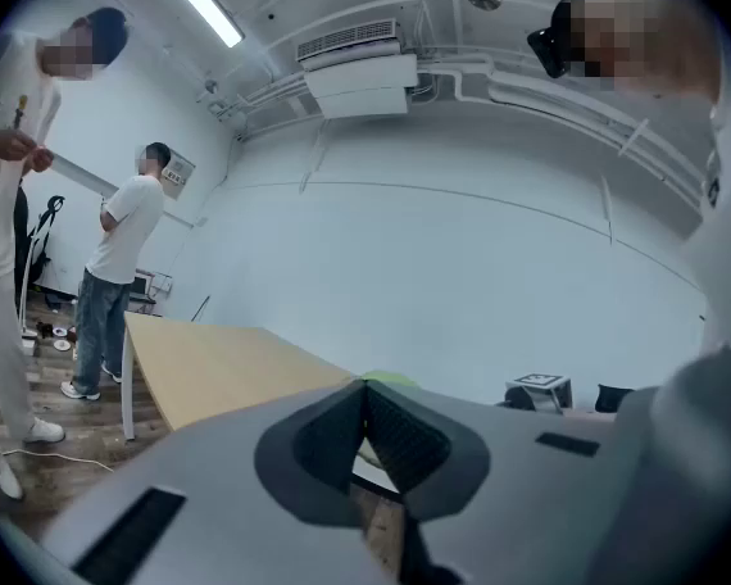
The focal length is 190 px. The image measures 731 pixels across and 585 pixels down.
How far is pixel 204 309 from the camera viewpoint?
5.744 feet

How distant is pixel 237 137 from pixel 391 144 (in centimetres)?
249.5

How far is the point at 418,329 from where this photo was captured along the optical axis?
113.0 cm

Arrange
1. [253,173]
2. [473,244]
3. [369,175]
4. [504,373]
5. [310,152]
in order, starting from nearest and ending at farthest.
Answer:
[504,373] → [473,244] → [369,175] → [310,152] → [253,173]

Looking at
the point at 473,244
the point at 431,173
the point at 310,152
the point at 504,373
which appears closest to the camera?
the point at 504,373

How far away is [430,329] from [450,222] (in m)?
0.714

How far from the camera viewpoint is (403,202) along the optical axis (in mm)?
1319

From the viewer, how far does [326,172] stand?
160.2 cm

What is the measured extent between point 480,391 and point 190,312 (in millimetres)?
2894

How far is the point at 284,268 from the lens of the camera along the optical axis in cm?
150.7

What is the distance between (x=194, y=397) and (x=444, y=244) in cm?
140.0

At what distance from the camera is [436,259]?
3.862 ft

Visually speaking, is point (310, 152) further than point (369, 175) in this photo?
Yes

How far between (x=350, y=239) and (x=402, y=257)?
0.405 m

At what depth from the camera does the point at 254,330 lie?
1.272 meters

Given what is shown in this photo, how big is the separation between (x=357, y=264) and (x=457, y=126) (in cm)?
158.7

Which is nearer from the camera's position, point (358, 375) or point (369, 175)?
point (358, 375)

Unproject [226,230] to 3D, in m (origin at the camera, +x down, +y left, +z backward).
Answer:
(-0.716, 1.620, -1.893)

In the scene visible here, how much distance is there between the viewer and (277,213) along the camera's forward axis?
167.0 centimetres

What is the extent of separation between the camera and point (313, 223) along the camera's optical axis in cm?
150.9

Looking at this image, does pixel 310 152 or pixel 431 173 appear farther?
pixel 310 152

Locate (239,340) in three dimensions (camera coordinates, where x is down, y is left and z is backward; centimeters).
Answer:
(27.9, 71.3, -96.8)

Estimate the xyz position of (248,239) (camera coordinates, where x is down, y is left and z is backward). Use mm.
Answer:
(-532, 1183, -1727)
